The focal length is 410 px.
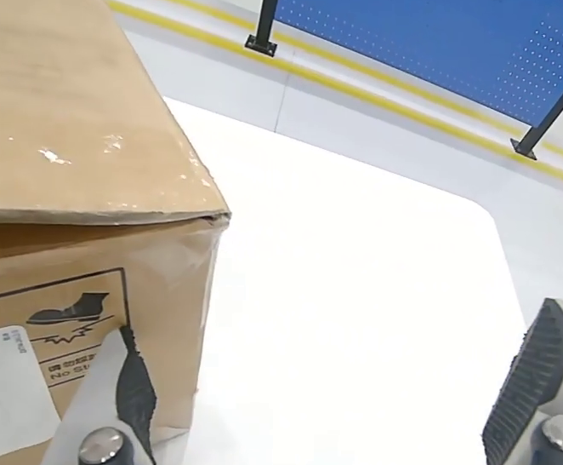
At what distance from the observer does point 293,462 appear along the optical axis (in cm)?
23.1

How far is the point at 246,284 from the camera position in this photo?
310mm

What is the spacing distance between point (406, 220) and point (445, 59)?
1797mm

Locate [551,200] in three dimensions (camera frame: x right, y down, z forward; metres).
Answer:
(1.222, -0.147, 1.766)

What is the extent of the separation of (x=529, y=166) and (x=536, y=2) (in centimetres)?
70.8

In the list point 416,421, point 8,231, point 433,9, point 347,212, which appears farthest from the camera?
point 433,9

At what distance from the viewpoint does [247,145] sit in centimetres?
42.5

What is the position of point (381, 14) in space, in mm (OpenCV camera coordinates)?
(424, -932, 1845)

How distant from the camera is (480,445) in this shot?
0.26 meters

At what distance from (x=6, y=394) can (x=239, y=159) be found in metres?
0.30

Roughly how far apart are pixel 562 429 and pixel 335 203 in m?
0.34

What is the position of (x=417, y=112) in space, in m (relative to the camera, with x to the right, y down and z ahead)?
(0.632, -0.557, 1.969)

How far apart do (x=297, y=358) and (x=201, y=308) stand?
5.70 inches

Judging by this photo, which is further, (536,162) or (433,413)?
(536,162)

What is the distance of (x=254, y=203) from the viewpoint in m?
0.37

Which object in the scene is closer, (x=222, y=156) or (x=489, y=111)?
(x=222, y=156)

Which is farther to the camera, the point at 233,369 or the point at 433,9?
the point at 433,9

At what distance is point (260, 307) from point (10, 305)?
19.6 centimetres

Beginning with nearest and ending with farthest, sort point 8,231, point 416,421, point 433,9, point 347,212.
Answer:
1. point 8,231
2. point 416,421
3. point 347,212
4. point 433,9

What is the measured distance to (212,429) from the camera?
0.24 m

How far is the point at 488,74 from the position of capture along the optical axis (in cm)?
190.4

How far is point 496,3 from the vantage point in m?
1.72

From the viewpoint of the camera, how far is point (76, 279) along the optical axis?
118mm
